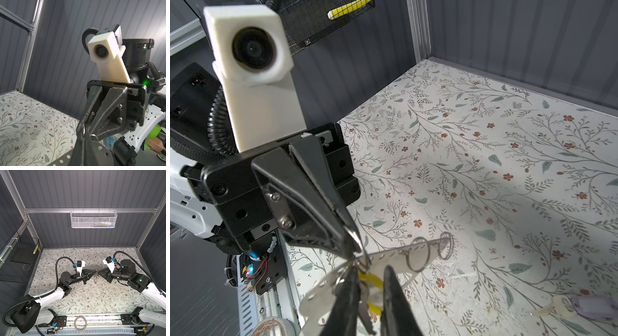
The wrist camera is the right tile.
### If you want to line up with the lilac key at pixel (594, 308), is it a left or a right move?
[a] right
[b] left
a

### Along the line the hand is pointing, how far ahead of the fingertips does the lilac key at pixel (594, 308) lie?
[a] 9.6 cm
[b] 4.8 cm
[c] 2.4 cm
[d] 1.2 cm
a

